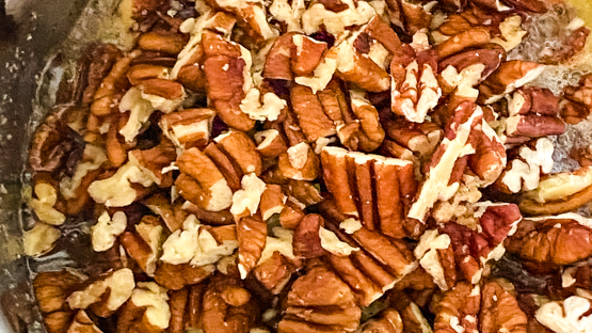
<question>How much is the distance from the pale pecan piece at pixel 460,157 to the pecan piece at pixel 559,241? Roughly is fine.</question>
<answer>1 inch or so.</answer>
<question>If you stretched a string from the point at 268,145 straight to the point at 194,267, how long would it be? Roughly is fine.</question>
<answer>Just about 1 inch.</answer>
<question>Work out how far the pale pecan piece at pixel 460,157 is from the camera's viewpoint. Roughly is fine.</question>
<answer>Somewhere near 9 inches.</answer>
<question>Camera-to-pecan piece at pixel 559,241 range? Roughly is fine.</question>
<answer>Roughly 9 inches from the viewpoint.</answer>
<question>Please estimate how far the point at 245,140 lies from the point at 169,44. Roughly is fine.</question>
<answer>~1 inch</answer>
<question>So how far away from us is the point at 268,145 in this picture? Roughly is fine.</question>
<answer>It's roughly 9 inches from the lens.</answer>
